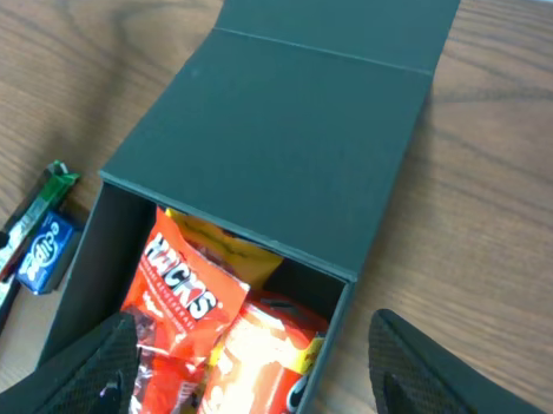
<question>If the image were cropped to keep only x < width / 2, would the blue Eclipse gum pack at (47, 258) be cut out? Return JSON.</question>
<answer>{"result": "no"}</answer>
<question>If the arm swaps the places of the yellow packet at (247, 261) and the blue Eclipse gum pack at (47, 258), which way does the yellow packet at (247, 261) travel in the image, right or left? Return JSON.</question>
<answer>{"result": "left"}</answer>
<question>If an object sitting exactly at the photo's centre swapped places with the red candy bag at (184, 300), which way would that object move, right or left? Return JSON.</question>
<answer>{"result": "left"}</answer>
